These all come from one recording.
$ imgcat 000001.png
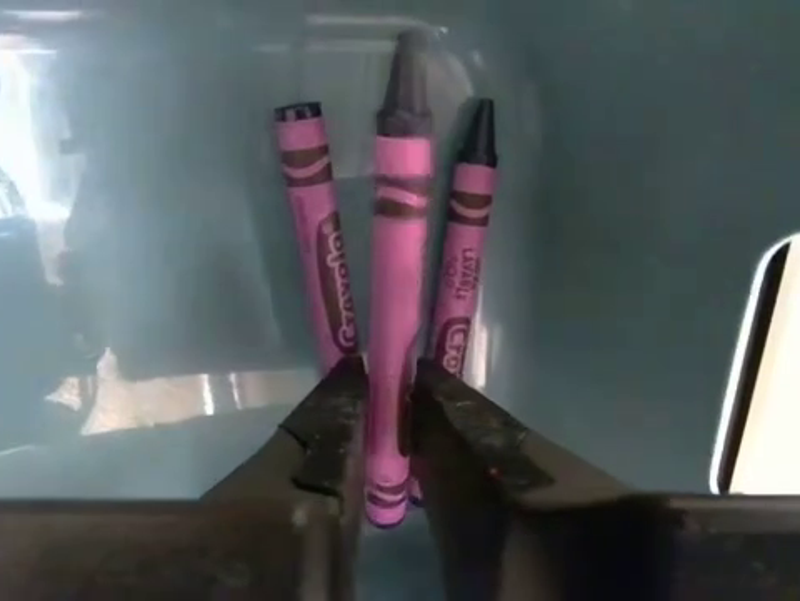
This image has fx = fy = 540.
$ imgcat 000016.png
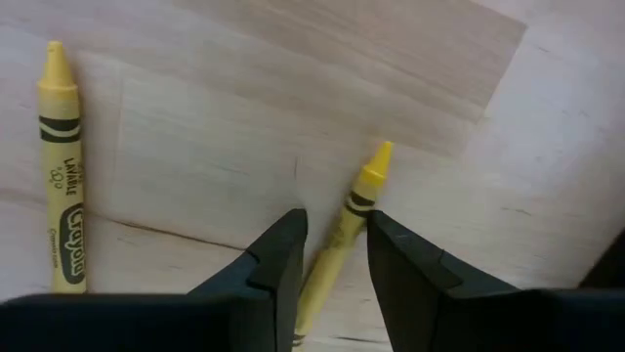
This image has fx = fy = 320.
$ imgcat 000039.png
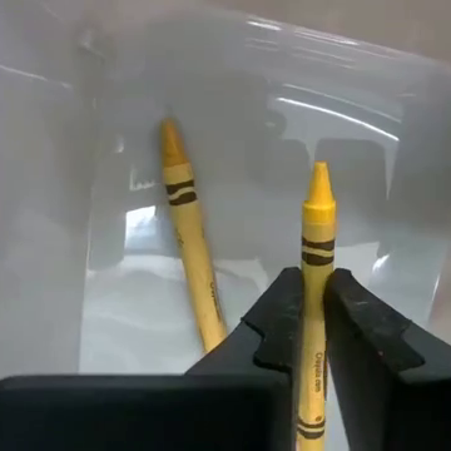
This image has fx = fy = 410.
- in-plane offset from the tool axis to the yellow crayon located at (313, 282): Left: 0 cm and up: 1 cm
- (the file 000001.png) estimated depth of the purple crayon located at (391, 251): 9 cm
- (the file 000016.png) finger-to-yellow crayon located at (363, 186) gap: 2 cm
